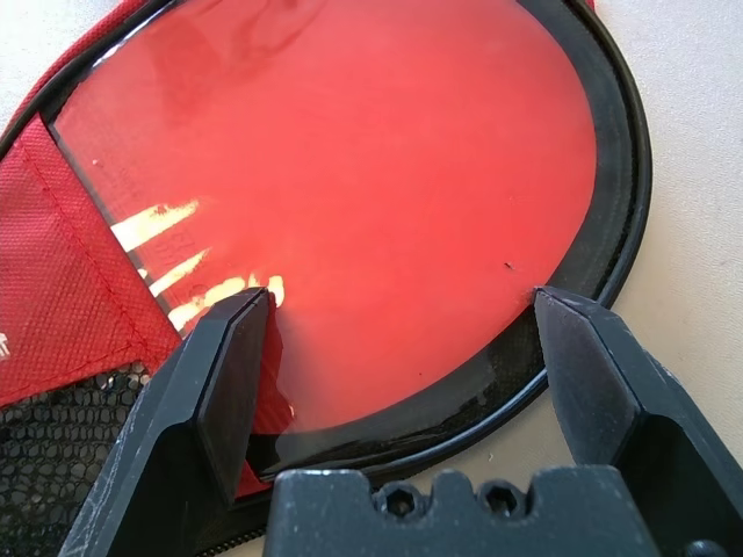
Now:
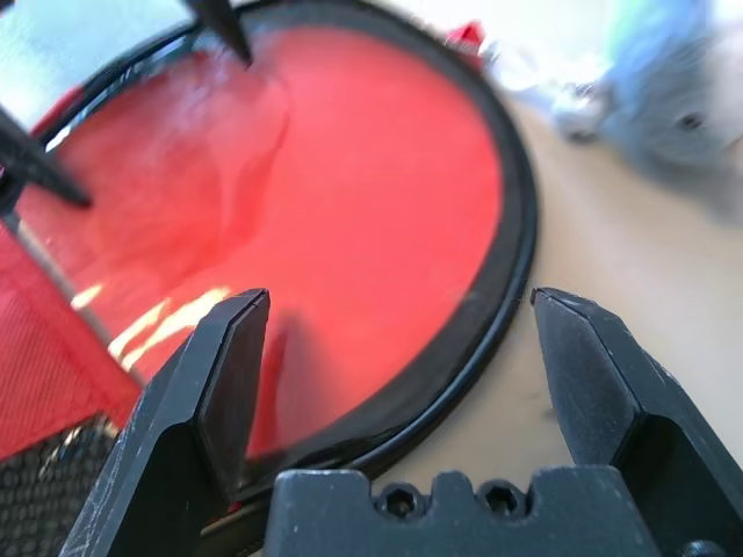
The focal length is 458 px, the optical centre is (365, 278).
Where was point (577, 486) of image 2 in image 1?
on the gripper
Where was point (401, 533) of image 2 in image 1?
on the gripper
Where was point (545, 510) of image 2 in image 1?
on the gripper
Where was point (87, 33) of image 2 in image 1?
out of view
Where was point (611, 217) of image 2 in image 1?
[726, 220]
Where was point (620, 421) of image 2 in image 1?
on the gripper
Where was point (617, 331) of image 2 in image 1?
on the gripper
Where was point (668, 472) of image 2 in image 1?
on the gripper
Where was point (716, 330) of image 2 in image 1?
out of view
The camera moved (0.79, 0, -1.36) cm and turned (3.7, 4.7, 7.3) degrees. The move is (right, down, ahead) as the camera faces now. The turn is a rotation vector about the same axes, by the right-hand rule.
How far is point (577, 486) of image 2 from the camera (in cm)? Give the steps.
Same point in image 1: it moves with the camera, so can't triangulate
Estimated depth ≈ 5.8 cm
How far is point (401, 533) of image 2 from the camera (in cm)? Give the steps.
Same point in image 1: it moves with the camera, so can't triangulate
Estimated depth ≈ 5.4 cm
